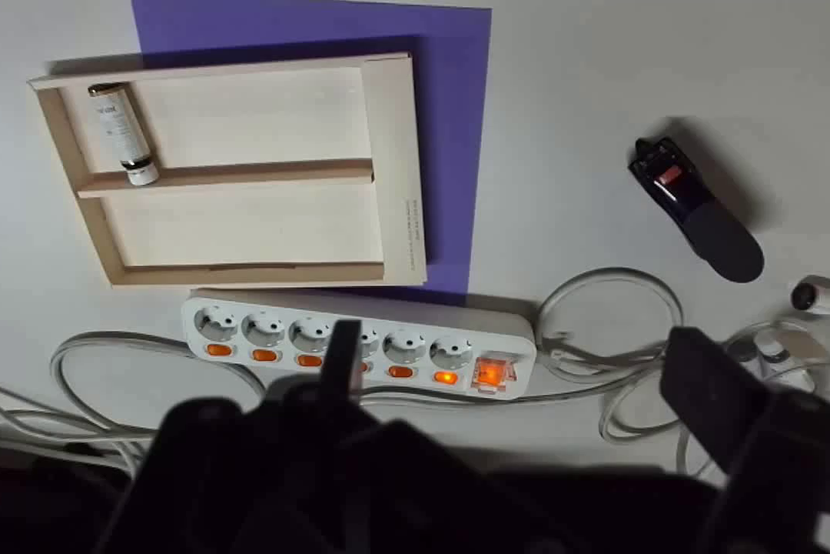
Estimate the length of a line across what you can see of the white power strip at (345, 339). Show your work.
Actual span ≈ 31.2 cm
Edges: (183, 322), (534, 359)
Span in pixels = sqrt((534 - 183)^2 + (359 - 322)^2) = 353 px
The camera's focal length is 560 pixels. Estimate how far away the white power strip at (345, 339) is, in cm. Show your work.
Depth = focal length * actual span / span in pixels = 560 * 31.2 / 353 = 49.5 cm
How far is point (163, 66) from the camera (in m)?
0.42
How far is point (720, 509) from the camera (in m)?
0.08
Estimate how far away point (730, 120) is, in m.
0.42
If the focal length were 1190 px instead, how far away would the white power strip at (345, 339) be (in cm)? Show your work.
Depth = focal length * actual span / span in pixels = 1190 * 31.2 / 353 = 105.2 cm
